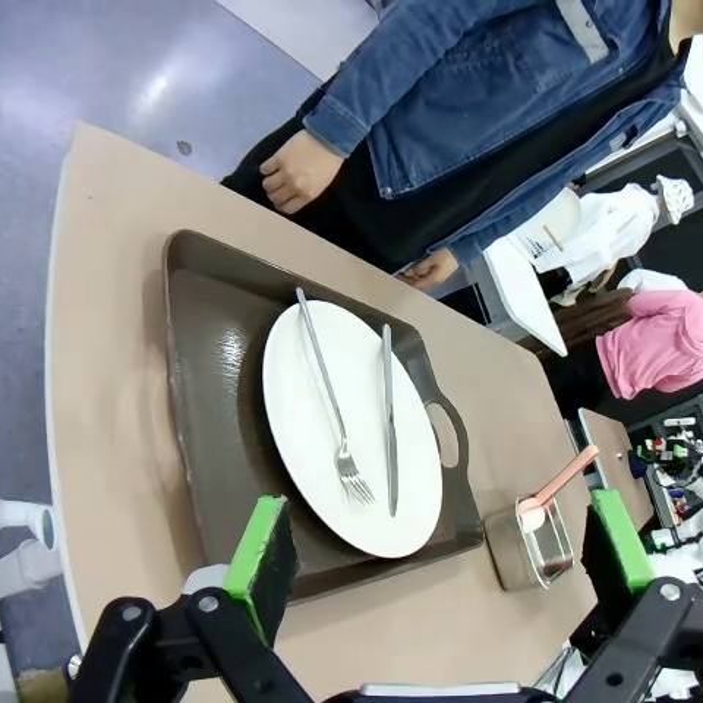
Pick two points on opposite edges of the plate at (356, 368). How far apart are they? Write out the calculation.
Real span: about 25.1 cm
Edges: (290, 306), (413, 553)
Apparent span = sqrt((413 - 290)^2 + (553 - 306)^2) = 276 px
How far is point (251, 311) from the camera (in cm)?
44.7
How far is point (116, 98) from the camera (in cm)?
143.6
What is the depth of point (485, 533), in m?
0.655
